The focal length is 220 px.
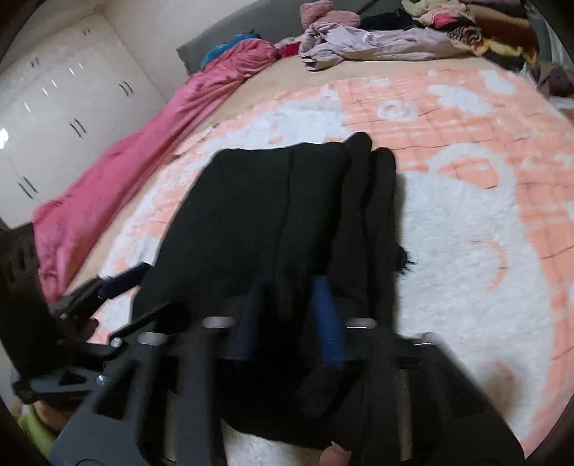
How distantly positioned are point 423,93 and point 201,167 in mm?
431

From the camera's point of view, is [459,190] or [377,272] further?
[459,190]

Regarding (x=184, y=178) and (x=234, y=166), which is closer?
(x=234, y=166)

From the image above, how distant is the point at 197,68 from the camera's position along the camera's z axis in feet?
5.436

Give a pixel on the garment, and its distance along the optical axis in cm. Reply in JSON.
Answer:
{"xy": [258, 215], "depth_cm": 16.5}

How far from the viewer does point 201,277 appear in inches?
5.75

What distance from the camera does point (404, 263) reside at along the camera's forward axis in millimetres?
138

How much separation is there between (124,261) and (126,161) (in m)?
0.485

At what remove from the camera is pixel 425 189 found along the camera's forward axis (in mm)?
164

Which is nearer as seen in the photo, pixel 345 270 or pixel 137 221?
pixel 345 270

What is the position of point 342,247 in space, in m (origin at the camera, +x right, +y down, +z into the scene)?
(0.033, 0.011, 0.128)

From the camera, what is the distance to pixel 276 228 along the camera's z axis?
15.2 cm

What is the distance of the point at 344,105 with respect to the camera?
31.6 cm

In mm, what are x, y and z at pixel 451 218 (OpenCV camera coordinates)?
(127, -8, 137)

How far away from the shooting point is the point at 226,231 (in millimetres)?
166

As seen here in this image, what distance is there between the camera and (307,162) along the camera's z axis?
0.160 meters

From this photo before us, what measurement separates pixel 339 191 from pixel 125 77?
10.006ft

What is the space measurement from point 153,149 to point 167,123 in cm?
12.5
